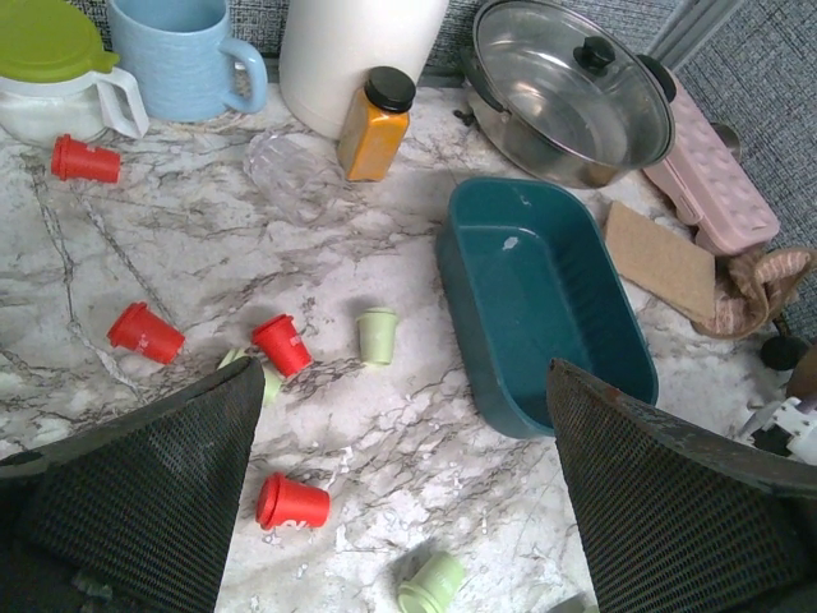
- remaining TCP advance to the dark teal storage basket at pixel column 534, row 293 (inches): 10.1
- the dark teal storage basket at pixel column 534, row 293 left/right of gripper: right
